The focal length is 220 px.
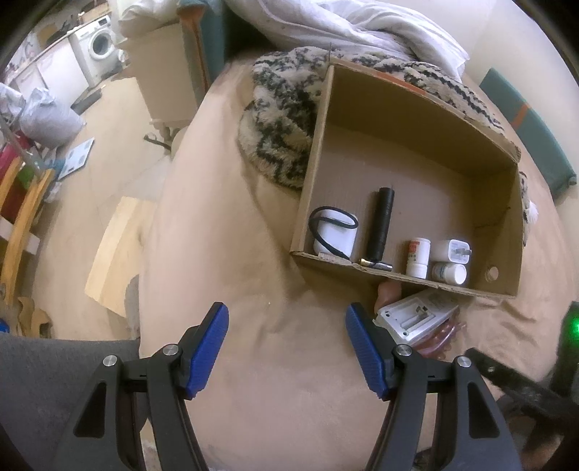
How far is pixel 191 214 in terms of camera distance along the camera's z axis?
244 mm

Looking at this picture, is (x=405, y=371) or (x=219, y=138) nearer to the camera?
(x=405, y=371)

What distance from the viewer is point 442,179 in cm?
25.9

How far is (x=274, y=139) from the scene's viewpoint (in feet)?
0.794

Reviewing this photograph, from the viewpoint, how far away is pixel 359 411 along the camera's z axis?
18.1 cm

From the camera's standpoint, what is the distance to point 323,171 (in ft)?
0.833

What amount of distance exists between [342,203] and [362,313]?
174 mm

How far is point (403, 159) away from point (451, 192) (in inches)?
3.70

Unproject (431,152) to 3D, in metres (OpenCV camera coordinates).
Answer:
(0.202, -0.131, 0.245)

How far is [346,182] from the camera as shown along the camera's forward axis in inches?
9.98

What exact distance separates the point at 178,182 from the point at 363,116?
24.9 cm

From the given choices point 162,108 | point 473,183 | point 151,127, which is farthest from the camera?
point 151,127

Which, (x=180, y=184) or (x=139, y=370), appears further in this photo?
(x=180, y=184)

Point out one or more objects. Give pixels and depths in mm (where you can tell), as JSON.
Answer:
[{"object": "white bottle", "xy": [418, 257], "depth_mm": 229}, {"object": "black-and-cream fluffy blanket", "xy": [278, 126], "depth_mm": 233}, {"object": "beige bed cover", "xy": [254, 274], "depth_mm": 224}, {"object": "black cylinder", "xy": [380, 225], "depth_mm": 238}, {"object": "black cord", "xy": [329, 246]}, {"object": "white plug adapter", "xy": [453, 250], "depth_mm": 213}]

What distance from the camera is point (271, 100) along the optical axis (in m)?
0.235

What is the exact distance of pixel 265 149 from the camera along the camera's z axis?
0.250 m

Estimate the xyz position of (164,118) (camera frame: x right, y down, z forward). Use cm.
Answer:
(-51.7, -53.9, 72.3)

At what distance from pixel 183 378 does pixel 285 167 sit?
0.778 ft
